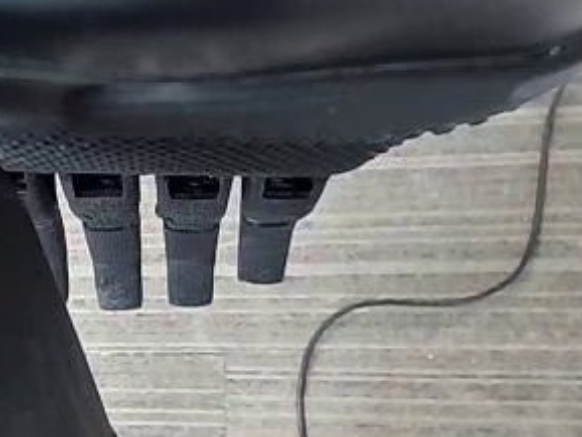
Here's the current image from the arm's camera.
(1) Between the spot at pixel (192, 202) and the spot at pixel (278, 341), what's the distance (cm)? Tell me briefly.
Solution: It's about 53.1 cm.
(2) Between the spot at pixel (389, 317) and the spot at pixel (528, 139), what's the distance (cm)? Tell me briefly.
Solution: It's about 23.2 cm.
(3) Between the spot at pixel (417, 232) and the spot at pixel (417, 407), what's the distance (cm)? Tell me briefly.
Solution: It's about 17.7 cm.
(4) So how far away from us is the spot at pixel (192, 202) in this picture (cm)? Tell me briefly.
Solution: The camera is 13.8 cm from the spot at pixel (192, 202).
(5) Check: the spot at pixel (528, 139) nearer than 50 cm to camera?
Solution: No.
